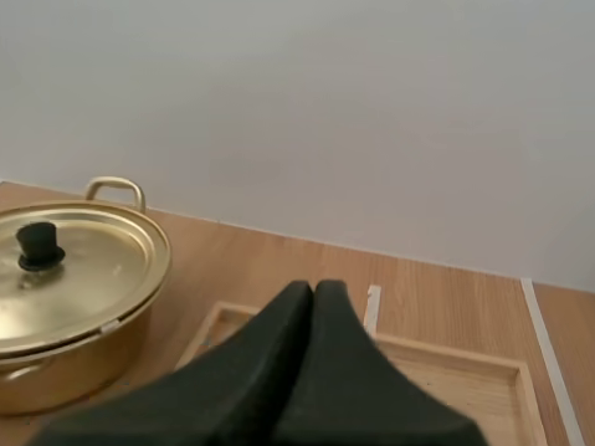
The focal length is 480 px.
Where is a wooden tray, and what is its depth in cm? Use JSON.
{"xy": [490, 389], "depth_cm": 37.6}
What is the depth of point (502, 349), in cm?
43.2
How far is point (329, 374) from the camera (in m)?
0.070
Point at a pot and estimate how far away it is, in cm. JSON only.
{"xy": [67, 275], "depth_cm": 32.6}
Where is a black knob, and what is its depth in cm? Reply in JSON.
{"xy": [42, 254], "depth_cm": 32.3}
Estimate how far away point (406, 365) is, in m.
0.384
